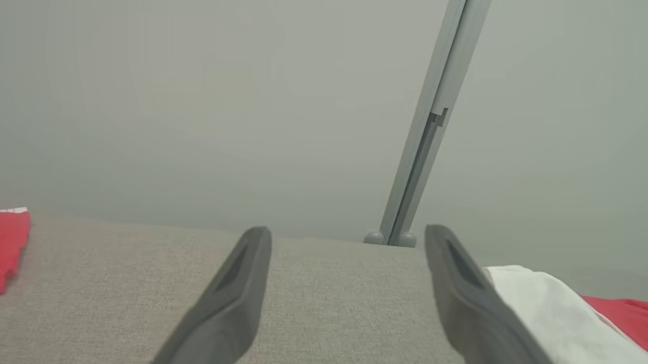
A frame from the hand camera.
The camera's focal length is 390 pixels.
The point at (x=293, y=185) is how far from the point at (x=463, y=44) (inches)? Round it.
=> Estimated: 15 in.
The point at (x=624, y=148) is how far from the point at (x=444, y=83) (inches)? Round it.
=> Estimated: 18 in.
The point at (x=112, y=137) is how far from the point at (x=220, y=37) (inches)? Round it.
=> Estimated: 9 in.
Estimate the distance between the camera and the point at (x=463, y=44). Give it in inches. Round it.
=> Depth: 26 in.
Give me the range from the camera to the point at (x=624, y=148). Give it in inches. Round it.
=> The point at (x=624, y=148) sits about 31 in away.
